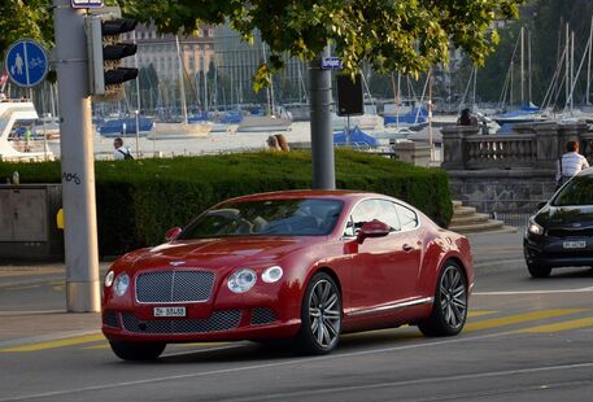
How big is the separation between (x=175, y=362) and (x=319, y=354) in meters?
1.28

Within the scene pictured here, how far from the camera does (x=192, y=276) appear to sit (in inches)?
614

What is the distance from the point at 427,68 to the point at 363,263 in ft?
45.3

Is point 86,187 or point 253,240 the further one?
point 86,187

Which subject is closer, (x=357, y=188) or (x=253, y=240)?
(x=253, y=240)

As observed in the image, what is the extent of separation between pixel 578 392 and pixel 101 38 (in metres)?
9.41

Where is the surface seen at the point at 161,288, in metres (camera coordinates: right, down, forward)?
(-1.14, 0.74, 15.67)

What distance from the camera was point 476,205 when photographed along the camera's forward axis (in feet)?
202

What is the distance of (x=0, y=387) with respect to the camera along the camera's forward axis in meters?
14.6

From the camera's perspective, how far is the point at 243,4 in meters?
29.1

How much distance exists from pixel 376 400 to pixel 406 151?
36.9 m

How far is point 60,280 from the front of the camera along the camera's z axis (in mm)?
27579

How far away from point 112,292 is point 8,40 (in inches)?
398

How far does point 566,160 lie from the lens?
35394mm

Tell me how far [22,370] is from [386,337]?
4.14m

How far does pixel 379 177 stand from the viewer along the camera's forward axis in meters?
38.7

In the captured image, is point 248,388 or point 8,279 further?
point 8,279

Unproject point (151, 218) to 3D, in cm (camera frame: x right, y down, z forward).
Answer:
(-253, 31, 3237)

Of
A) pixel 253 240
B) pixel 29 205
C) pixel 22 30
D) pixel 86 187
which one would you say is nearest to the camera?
pixel 253 240

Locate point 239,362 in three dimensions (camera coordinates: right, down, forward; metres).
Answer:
(-0.49, 1.39, 16.03)

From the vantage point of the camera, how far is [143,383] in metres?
14.4

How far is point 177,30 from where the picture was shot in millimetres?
28573

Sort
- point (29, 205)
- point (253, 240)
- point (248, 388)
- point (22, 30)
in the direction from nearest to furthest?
point (248, 388), point (253, 240), point (22, 30), point (29, 205)
